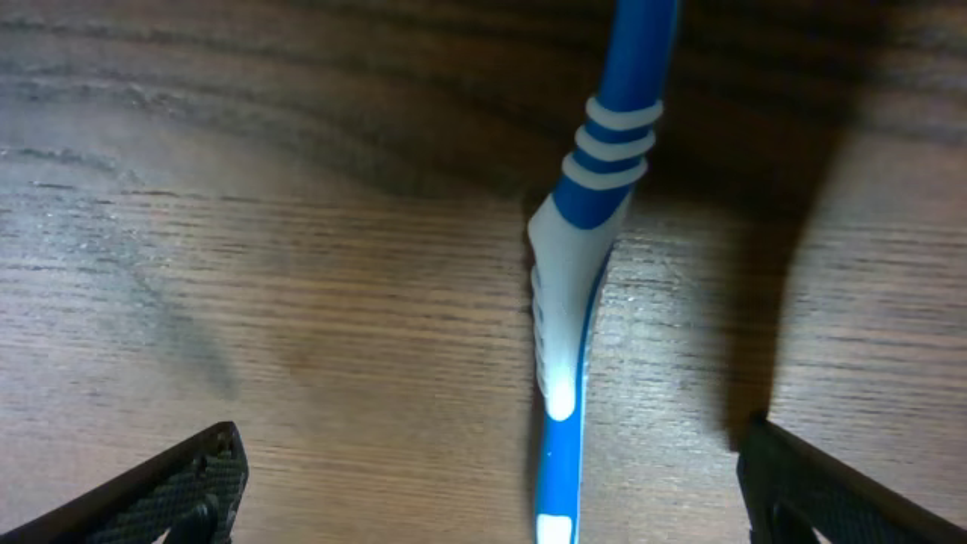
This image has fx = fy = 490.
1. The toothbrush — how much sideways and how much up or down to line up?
Slide 0.013 m to the right and 0.050 m up.
